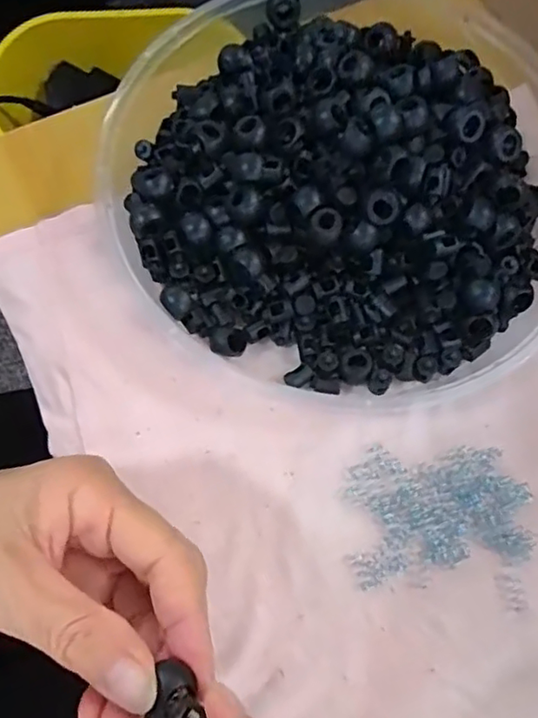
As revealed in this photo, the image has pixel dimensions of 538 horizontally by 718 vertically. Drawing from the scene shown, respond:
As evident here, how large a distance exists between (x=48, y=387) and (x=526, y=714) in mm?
261

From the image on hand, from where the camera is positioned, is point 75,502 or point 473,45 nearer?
point 75,502

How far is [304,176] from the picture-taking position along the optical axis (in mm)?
289

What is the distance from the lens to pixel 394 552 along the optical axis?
25.6 cm

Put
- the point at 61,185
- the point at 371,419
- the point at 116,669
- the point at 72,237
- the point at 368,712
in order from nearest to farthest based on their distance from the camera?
the point at 116,669
the point at 368,712
the point at 371,419
the point at 72,237
the point at 61,185

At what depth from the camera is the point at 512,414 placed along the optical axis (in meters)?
0.280

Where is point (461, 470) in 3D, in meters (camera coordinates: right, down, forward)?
(0.090, 0.053, 0.269)

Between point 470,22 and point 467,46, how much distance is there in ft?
0.036

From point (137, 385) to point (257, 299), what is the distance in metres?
0.072

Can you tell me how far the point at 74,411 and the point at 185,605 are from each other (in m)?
0.128

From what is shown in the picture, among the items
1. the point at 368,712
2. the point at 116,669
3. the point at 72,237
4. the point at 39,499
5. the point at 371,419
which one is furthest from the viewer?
the point at 72,237

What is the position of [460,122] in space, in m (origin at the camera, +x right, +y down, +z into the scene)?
(0.091, -0.111, 0.285)

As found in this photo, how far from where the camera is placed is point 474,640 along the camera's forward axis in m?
0.244

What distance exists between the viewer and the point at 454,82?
302 millimetres

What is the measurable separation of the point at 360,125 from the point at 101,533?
8.09 inches

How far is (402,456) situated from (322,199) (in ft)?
0.415

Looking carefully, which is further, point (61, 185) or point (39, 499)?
point (61, 185)

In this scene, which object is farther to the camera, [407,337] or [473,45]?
[473,45]

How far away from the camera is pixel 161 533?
19.5cm

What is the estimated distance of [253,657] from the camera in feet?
0.790

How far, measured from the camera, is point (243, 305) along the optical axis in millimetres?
291

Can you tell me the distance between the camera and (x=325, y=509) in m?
0.265

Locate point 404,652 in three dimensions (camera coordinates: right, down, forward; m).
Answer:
(0.059, 0.127, 0.242)
